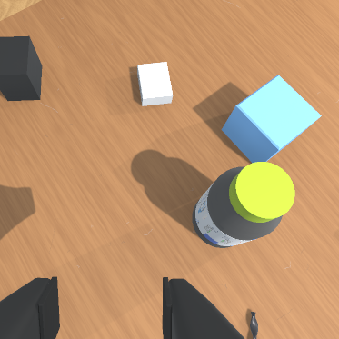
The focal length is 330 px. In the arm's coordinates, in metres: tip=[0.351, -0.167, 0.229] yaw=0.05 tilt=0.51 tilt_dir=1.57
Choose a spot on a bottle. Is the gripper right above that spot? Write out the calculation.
Bottle: pixel (243, 204)
Where the gripper would land: (123, 287)
Gap right in the image ≈ 0.061 m
Gap up in the image ≈ 0.041 m
Image right, in the arm's axes = (cos(yaw), sin(yaw)) = (cos(0.05), sin(0.05)) = (0.999, 0.050)
Image up, in the arm's axes = (-sin(yaw), cos(yaw)) = (-0.050, 0.999)
Move = gap right × image right + gap up × image up = 0.061 × (0.999, 0.050) + 0.041 × (-0.050, 0.999) = (0.059, 0.044) m
New position = tip + move = (0.351, -0.167) + (0.059, 0.044) = (0.410, -0.123) m
Distance to move = √(0.059² + 0.044²) = 0.074 m
Lined up (within 0.02 m)? 0.074 ≥ 0.02, so no
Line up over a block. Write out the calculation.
Block: pixel (269, 120)
Where the gripper would land: (123, 287)
Gap right in the image ≈ 0.103 m
Gap up in the image ≈ 0.113 m
Image right, in the arm's axes = (cos(yaw), sin(yaw)) = (cos(0.05), sin(0.05)) = (0.999, 0.050)
Image up, in the arm's axes = (-sin(yaw), cos(yaw)) = (-0.050, 0.999)
Move = gap right × image right + gap up × image up = 0.103 × (0.999, 0.050) + 0.113 × (-0.050, 0.999) = (0.097, 0.118) m
New position = tip + move = (0.351, -0.167) + (0.097, 0.118) = (0.448, -0.049) m
Distance to move = √(0.097² + 0.118²) = 0.153 m
Lined up before the move (within 0.02 m)? 0.153 ≥ 0.02, so no
